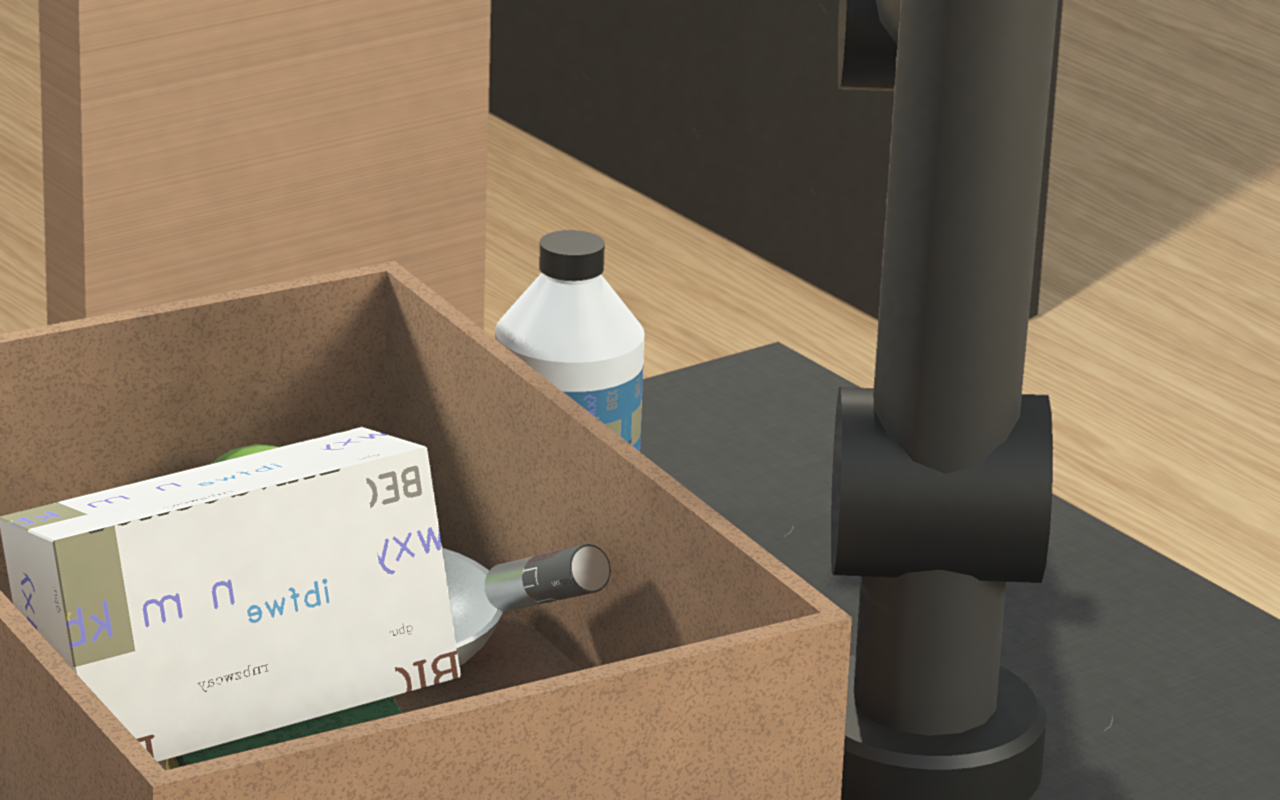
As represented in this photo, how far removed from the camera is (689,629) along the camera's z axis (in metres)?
1.770

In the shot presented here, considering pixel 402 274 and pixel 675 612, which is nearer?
pixel 675 612

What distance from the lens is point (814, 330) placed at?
12.617ft

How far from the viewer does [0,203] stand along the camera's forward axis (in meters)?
4.055

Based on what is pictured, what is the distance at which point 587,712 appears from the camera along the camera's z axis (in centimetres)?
161.8

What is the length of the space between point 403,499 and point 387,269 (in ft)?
0.856

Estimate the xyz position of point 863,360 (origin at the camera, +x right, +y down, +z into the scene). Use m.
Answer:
(0.201, -0.035, 3.788)

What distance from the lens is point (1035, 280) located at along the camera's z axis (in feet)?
12.687

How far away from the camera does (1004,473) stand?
67.09 inches

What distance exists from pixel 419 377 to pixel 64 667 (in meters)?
0.387

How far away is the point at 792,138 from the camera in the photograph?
12.826ft

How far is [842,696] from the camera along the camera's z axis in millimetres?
1681

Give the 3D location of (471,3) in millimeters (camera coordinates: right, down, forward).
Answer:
(-133, -314, 3341)

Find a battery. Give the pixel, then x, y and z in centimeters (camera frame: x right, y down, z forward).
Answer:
[547, 577], at (-3.9, 7.6, 180.1)

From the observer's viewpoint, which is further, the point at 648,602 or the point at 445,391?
the point at 445,391

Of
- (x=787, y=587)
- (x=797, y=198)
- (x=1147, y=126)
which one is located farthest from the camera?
(x=1147, y=126)

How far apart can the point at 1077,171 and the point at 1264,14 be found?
556 millimetres

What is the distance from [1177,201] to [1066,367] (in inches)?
17.16
